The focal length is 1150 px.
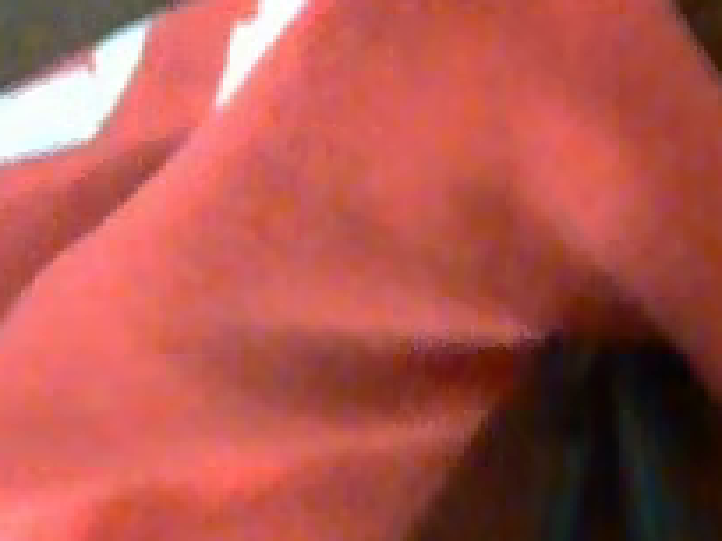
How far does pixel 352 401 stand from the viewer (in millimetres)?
107

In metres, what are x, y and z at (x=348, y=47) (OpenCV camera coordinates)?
(-0.001, -0.019, 0.097)

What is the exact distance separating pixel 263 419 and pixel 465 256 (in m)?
0.028

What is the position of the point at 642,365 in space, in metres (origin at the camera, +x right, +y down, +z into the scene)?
(0.022, 0.008, 0.089)

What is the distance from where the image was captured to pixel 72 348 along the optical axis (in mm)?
119

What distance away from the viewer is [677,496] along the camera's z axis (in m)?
0.072

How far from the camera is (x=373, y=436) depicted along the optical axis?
10.7cm

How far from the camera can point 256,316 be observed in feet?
0.356

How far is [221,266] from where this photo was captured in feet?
0.354

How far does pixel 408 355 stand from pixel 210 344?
20 mm

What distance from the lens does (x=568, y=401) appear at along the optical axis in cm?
8.4

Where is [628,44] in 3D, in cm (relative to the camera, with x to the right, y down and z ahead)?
(2.0, -1.7, 8.5)

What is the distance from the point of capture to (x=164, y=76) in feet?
0.365

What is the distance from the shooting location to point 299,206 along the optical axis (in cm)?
10.3

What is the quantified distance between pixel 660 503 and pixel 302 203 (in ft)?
0.145
